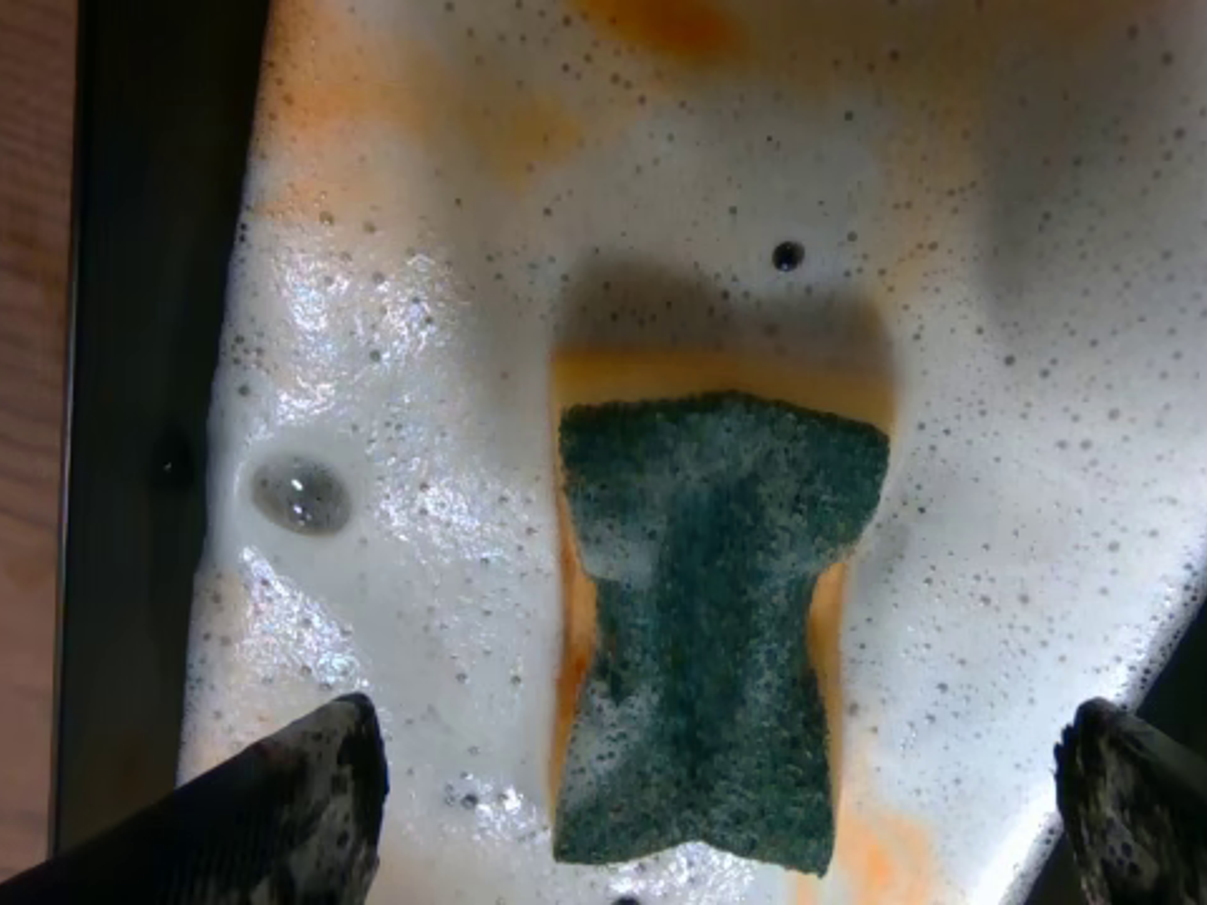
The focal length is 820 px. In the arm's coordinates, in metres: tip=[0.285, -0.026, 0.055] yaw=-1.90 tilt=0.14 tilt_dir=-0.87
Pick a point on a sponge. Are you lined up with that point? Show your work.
Sponge: pixel (720, 473)
Where the gripper would land: (700, 588)
Offset right in the picture ≈ 0.003 m
Offset up in the picture ≈ 0.019 m
Picture right, in the arm's axes = (cos(yaw), sin(yaw)) = (cos(-1.90), sin(-1.90)) = (-0.323, -0.946)
Picture up, in the arm's axes = (-sin(yaw), cos(yaw)) = (0.946, -0.323)
Move = offset right × picture right + offset up × picture up = 0.003 × (-0.323, -0.946) + 0.019 × (0.946, -0.323) = (0.017, -0.009) m
Target = tip + move = (0.285, -0.026) + (0.017, -0.009) = (0.302, -0.035) m
Distance to move = √(0.017² + (-0.009)²) = 0.019 m
Lined up (within 0.02 m)? 0.019 < 0.02, so yes
